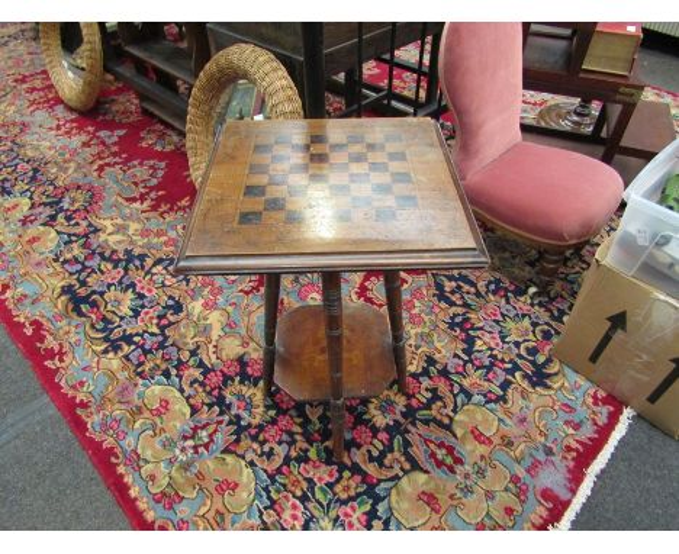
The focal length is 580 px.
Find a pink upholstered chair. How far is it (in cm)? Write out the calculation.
Location: (512, 163)
Edges: (449, 23), (573, 247)
Apparent span = sqrt((573 - 449)^2 + (247 - 23)^2) = 256 px
Actual span ≈ 74.0 cm
Distance from the camera = focal length * actual span / apparent span = 580 * 74.0 / 256 = 167.7 cm
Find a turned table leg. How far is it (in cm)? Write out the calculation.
Location: (334, 357)
Edges: (331, 273), (338, 460)
Apparent span = sqrt((338 - 331)^2 + (460 - 273)^2) = 187 px
Actual span ≈ 39.5 cm
Distance from the camera = focal length * actual span / apparent span = 580 * 39.5 / 187 = 122.5 cm
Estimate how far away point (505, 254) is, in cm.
200.4
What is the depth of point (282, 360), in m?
1.57
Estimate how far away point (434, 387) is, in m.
1.63
